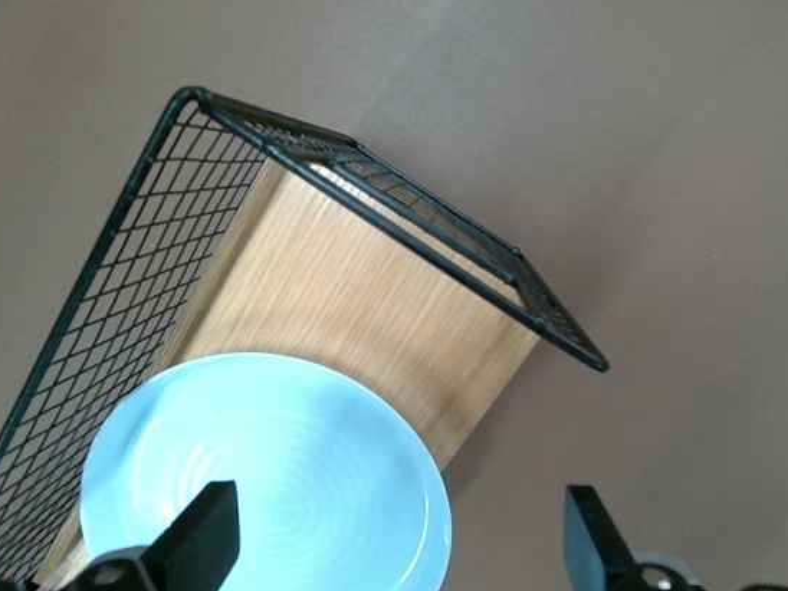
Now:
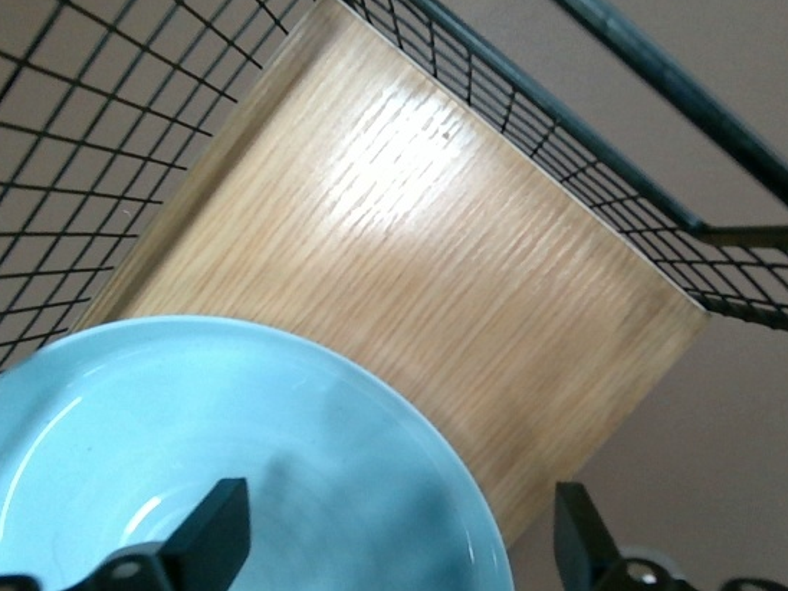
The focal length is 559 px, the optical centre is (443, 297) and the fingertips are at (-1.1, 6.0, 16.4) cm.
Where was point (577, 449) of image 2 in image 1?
[481, 402]
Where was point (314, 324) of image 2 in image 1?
[306, 344]
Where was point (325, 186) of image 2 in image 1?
[300, 257]
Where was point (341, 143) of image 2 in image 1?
[306, 229]
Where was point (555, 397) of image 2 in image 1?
[463, 372]
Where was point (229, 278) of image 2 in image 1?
[249, 321]
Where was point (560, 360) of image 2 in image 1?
[462, 349]
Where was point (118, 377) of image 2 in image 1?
[190, 390]
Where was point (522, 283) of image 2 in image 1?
[433, 305]
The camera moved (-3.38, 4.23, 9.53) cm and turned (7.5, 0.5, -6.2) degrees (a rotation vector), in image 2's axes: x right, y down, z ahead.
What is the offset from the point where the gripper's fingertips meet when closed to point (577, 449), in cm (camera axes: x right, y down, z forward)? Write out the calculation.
Match in image 1: (481, 402)
Lens distortion: small
Corrected for the turn = (481, 402) rotated by (-7.5, -0.5, 6.2) degrees = (461, 483)
Shift in x = 461 - 577 = -116 px
Pixels from centre = 461 - 443 = 18 px
Depth = (focal length · move right - pixels from centre · move ahead) / shift = (559 · (-3.38) - 18 · 9.53) / (-116) = (-1889.42 - 171.54) / (-116) = -2060.96 / (-116) = 17.8 cm
Right of the camera = (x - centre x) · depth / focal length = (577 - 443) · 17.8 / 559 = 4.3 cm
Down from the camera = (y - centre y) · depth / focal length = (449 - 297) · 17.8 / 559 = 4.8 cm
Offset = (right, down, depth) - fingertips = (4.3, 4.8, 17.8) - (-1.1, 6.0, 16.4) = (5.4, -1.2, 1.4) cm
Would the fingertips close on that exact spot? no
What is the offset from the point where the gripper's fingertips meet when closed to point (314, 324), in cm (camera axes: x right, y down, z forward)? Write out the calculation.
Match in image 1: (306, 344)
Lens distortion: small
Corrected for the turn = (306, 344) rotated by (-7.5, -0.5, 6.2) degrees = (290, 403)
Shift in y = 403 - 324 = 79 px
Pixels from centre = 403 - 297 = 106 px
Depth = (focal length · move down - pixels from centre · move ahead) / shift = (559 · 4.23 - 106 · 9.53) / 79 = (2364.57 - 1010.18) / 79 = 1354.39 / 79 = 17.1 cm
Right of the camera = (x - centre x) · depth / focal length = (314 - 443) · 17.1 / 559 = -3.9 cm
Down from the camera = (y - centre y) · depth / focal length = (324 - 297) · 17.1 / 559 = 0.8 cm
Offset = (right, down, depth) - fingertips = (-3.9, 0.8, 17.1) - (-1.1, 6.0, 16.4) = (-2.8, -5.2, 0.7) cm
Would the fingertips close on that exact spot? no
